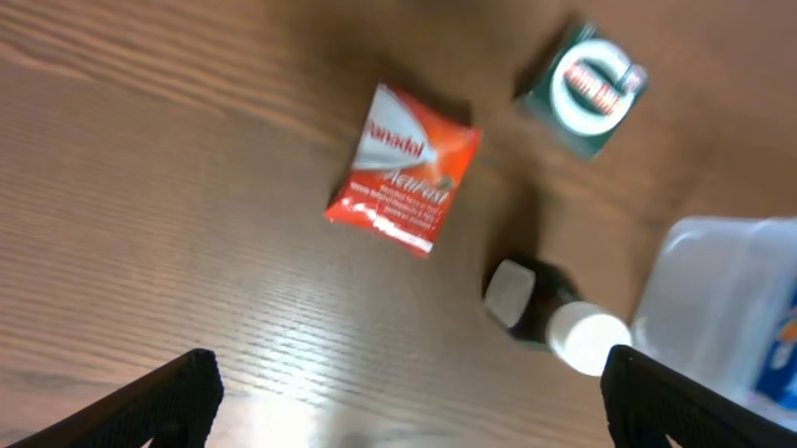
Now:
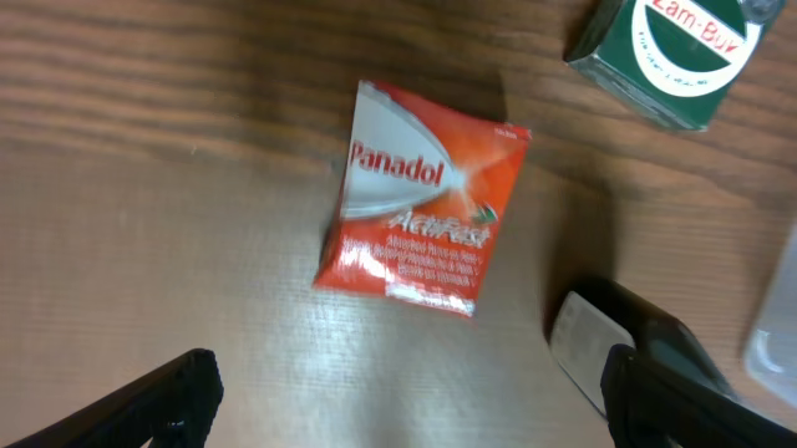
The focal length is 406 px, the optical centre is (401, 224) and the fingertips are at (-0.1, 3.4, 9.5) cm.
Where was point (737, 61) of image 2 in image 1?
[618, 115]
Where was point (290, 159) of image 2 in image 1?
[320, 134]
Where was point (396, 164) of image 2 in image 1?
[394, 138]
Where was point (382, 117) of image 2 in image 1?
[390, 106]
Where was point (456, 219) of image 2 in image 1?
[427, 182]
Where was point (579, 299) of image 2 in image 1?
[508, 261]
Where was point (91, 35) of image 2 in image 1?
[203, 30]
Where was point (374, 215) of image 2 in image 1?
[374, 169]
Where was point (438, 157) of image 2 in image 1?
[422, 139]
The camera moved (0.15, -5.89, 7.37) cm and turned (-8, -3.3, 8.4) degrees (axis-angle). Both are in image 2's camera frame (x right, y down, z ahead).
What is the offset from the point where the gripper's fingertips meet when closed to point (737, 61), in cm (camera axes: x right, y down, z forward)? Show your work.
Match in image 1: (618, 115)
Lens distortion: small
Without the rotation = (618, 115) rotated by (8, 3.3, -8.4) degrees = (638, 11)
Shift in x = 638 - 737 = -99 px
Pixels from centre = 638 - 401 = 237 px
Depth = (focal length × move right - pixels from centre × move ahead) / shift = (406 × 0.15 - 237 × 7.37) / (-99) = (60.9 - 1746.69) / (-99) = -1685.79 / (-99) = 17.0 cm
Right of the camera ≈ 14.2 cm
Down from the camera ≈ -7.0 cm
From the fingertips = (right, down, depth) - fingertips = (14.2, -7.0, 17.0) - (-0.1, 3.4, 9.5) = (14.3, -10.4, 7.5) cm
Would closing now pinch that exact spot? no
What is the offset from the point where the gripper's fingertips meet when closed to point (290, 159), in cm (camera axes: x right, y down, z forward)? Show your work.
Match in image 1: (320, 134)
Lens distortion: small
Without the rotation = (320, 134) rotated by (8, 3.3, -8.4) degrees = (324, 85)
Shift in y = 85 - 159 = -74 px
Pixels from centre = 85 - 224 = -139 px
Depth = (focal length × move down - pixels from centre × move ahead) / shift = (406 × (-5.89) - (-139) × 7.37) / (-74) = (-2391.34 - (-1024.43)) / (-74) = -1366.91 / (-74) = 18.5 cm
Right of the camera = (x - centre x) × depth / focal length = (290 - 401) × 18.5 / 406 = -5.1 cm
Down from the camera = (y - centre y) × depth / focal length = (159 - 224) × 18.5 / 406 = -3.0 cm
From the fingertips = (right, down, depth) - fingertips = (-5.1, -3.0, 18.5) - (-0.1, 3.4, 9.5) = (-5.0, -6.4, 9.0) cm
Would closing now pinch that exact spot? no
